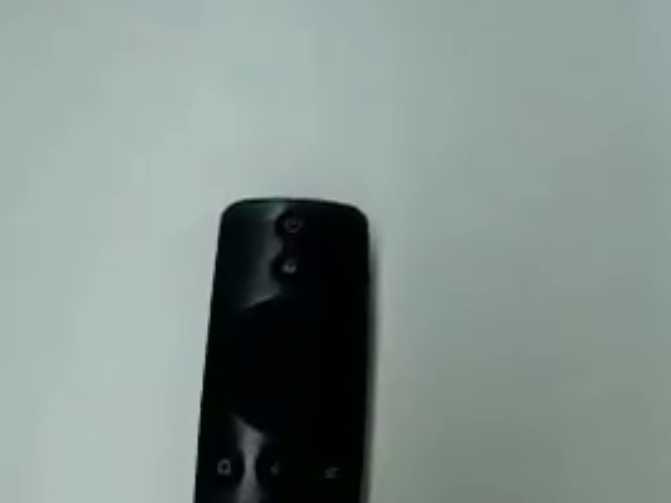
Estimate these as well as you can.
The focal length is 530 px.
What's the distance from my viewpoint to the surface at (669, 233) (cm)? Looks like 16.4 cm.
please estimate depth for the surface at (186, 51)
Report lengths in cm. The camera is 17.9 cm from the surface at (186, 51).
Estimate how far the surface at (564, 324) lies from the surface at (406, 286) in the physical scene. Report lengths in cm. My estimate is 4.8 cm.
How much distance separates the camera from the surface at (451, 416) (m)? Roughly 0.128 m.
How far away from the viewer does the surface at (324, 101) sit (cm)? Looks like 17.0 cm.
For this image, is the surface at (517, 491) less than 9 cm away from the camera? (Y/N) N
